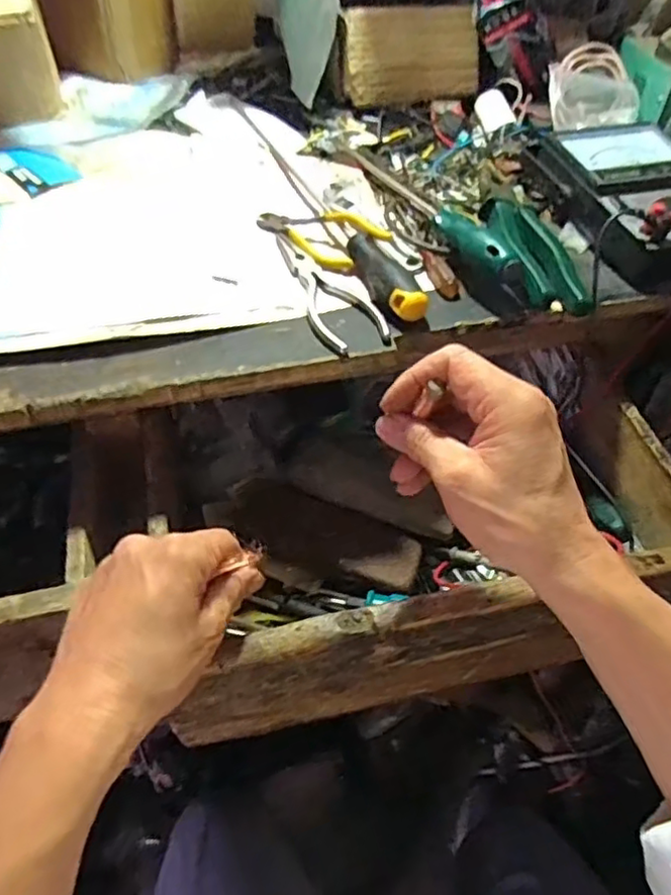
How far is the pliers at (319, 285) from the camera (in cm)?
49.6
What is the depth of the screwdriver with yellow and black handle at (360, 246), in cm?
56.6
